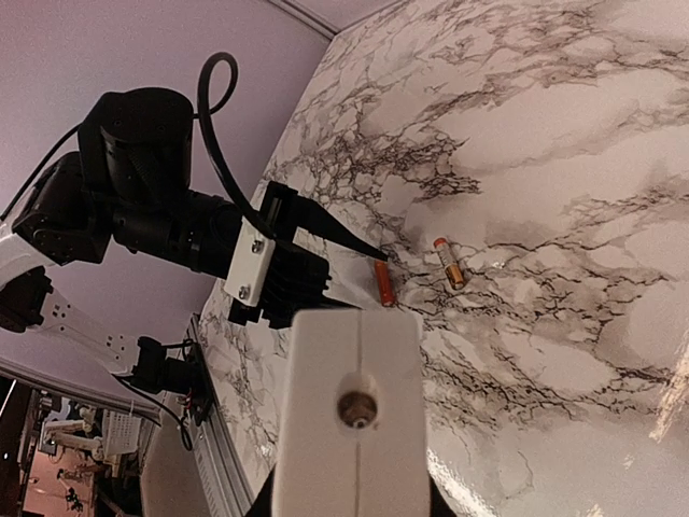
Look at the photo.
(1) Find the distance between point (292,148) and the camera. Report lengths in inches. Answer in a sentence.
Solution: The estimated depth of point (292,148) from the camera is 25.3 inches.
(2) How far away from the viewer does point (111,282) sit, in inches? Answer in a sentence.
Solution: Along the camera's viewing axis, point (111,282) is 27.2 inches out.
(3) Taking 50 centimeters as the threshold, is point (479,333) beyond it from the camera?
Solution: No
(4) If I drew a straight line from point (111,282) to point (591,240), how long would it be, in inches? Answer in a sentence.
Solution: Point (111,282) and point (591,240) are 31.9 inches apart.
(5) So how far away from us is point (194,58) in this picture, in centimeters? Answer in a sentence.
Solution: Point (194,58) has a depth from the camera of 66.5 centimeters.
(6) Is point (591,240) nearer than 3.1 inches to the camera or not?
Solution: No
